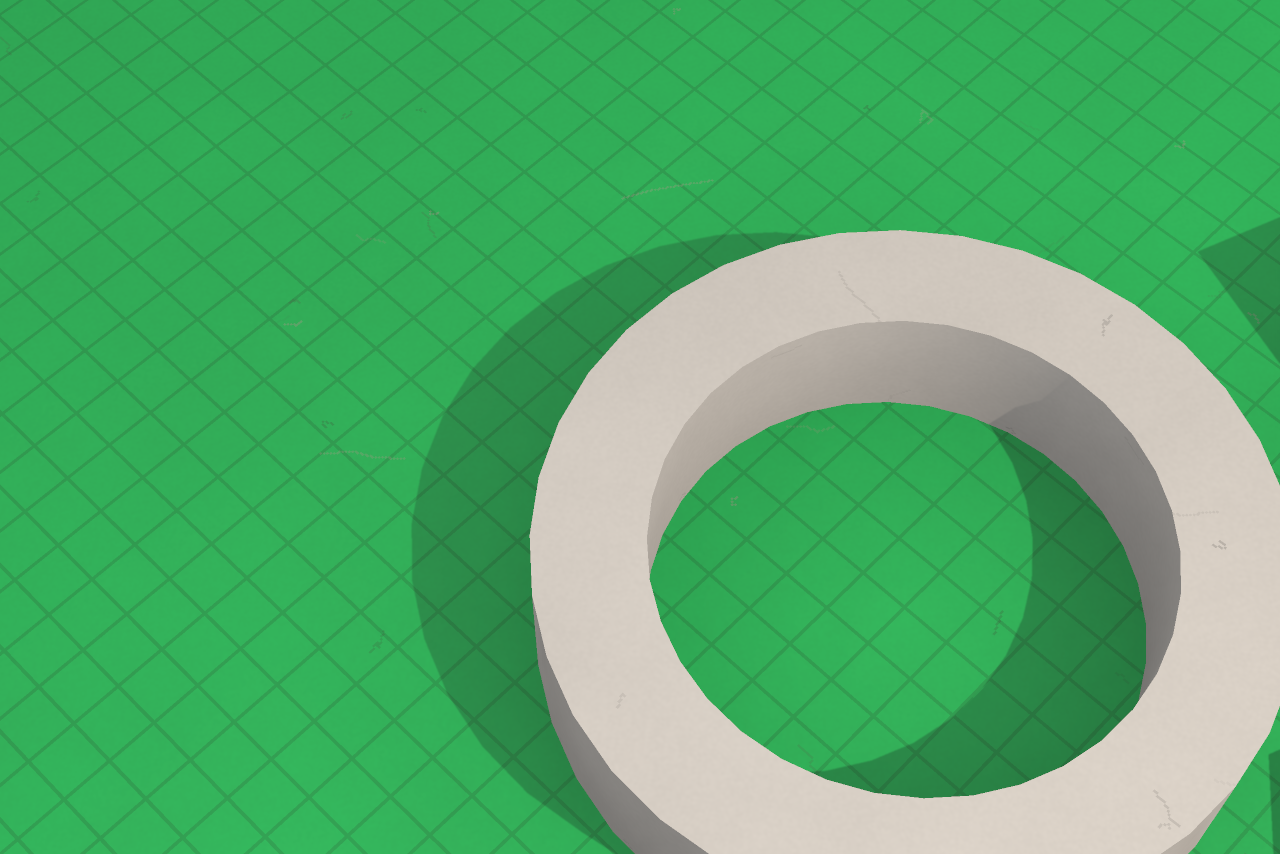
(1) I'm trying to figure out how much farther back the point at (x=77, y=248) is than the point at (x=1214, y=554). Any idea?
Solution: 5.5 cm
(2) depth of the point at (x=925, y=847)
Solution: 28.7 cm
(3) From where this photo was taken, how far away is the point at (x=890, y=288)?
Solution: 33.2 cm
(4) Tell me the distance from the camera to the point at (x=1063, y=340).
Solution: 32.7 cm
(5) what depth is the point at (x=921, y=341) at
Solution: 33.3 cm
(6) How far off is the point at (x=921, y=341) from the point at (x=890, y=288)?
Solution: 1.0 cm
